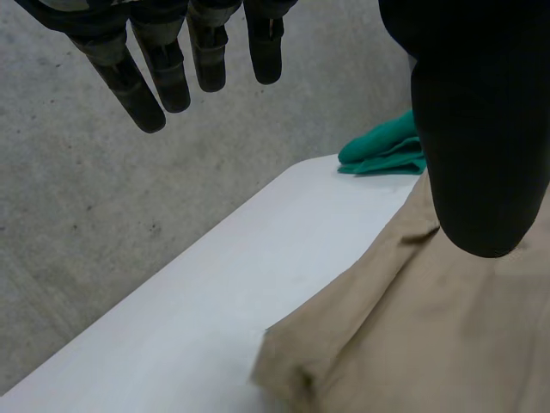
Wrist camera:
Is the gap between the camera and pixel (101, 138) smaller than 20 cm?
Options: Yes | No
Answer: No
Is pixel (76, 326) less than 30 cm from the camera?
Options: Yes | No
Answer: No
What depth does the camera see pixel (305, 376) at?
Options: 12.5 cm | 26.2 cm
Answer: 26.2 cm
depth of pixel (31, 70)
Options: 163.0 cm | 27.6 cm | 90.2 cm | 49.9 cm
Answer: 49.9 cm
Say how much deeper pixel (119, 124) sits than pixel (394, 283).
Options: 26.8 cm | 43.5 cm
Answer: 26.8 cm
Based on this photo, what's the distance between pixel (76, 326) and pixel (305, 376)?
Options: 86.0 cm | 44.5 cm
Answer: 44.5 cm
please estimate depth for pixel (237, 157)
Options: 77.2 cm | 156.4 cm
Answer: 77.2 cm
